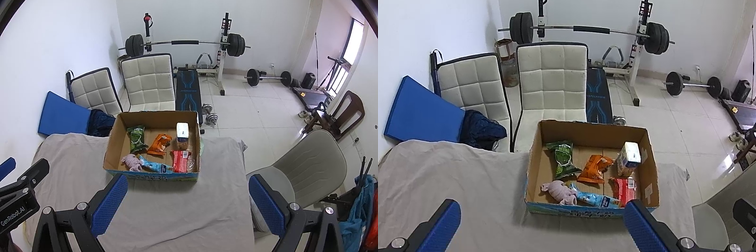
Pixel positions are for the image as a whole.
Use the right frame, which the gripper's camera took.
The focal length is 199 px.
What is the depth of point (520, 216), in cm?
52.6
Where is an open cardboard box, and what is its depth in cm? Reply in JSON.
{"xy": [592, 132], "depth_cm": 59.8}
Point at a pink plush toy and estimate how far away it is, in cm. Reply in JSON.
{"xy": [560, 191], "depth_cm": 51.3}
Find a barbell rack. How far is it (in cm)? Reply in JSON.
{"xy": [592, 29], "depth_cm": 157.4}
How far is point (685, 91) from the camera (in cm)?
204.5
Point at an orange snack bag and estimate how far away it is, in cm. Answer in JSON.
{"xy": [595, 168], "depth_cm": 55.7}
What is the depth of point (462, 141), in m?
1.031
